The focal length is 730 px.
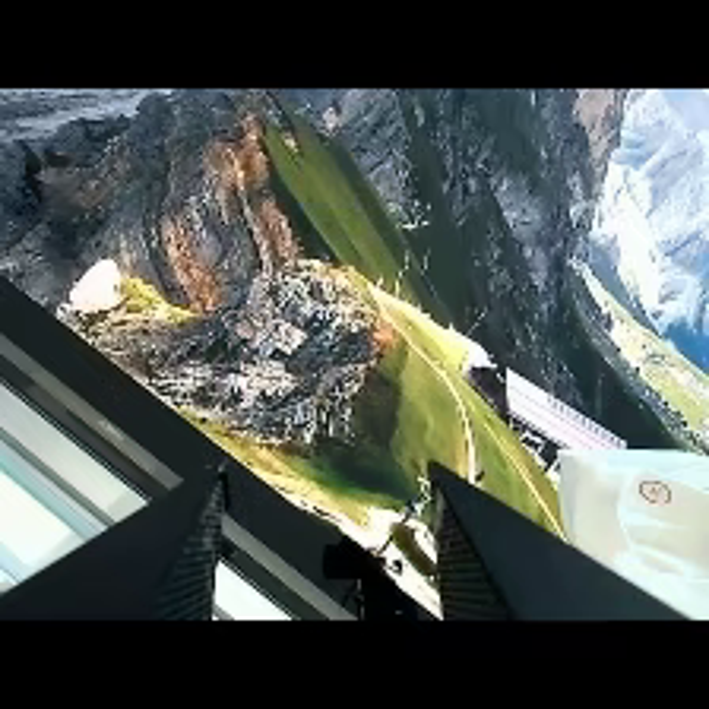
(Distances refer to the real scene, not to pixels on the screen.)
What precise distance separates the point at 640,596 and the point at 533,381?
47.8cm

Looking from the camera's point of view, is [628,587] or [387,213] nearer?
[628,587]

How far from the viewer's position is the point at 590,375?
1.846 ft

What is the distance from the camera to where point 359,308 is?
0.568 meters

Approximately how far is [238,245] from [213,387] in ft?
0.396

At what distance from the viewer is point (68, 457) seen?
556 millimetres

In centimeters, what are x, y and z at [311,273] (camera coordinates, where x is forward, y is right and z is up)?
(57.4, 0.3, 9.4)

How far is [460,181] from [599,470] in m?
0.260

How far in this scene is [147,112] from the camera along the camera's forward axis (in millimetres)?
615

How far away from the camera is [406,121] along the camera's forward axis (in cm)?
60.5

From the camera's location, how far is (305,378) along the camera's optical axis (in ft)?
1.784

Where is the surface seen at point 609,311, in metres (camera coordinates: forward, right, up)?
(0.575, 0.238, 0.064)

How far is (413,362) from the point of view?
21.95 inches

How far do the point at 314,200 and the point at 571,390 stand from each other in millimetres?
253

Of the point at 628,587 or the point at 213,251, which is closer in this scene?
the point at 628,587

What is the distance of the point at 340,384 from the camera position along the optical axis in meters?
0.543

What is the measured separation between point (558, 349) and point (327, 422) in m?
0.193

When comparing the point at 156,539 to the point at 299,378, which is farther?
the point at 299,378

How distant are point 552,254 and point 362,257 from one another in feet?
0.503

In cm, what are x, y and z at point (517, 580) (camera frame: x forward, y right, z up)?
(10.8, 3.1, -2.8)

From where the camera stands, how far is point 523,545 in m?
0.119
